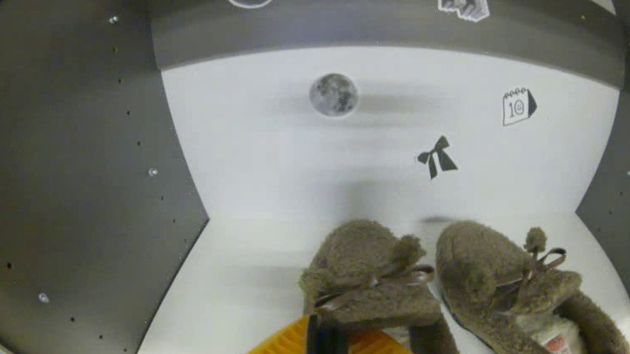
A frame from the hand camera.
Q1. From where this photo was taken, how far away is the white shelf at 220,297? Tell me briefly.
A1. Looks like 0.193 meters.

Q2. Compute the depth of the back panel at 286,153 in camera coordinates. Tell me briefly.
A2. 0.237 meters.

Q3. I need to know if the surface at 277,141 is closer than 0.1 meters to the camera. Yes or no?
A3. No

